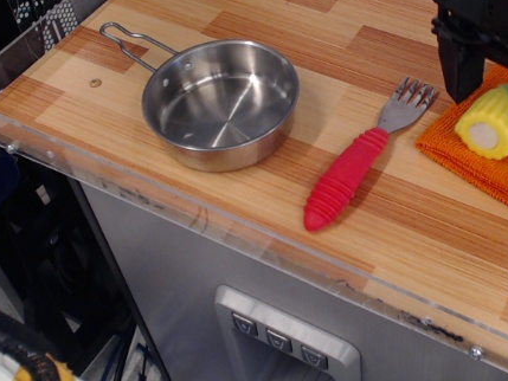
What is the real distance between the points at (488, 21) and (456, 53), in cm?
3.5
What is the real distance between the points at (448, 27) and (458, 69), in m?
0.025
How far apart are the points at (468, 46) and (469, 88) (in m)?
0.036
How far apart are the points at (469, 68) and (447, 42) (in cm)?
2.7
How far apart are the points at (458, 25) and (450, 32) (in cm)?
0.6
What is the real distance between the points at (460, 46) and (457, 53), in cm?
0.5
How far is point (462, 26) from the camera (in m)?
0.406
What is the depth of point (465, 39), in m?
0.406
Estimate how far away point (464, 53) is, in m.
0.413
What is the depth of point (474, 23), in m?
0.390
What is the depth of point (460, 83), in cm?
42.6
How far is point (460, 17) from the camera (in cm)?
41.0
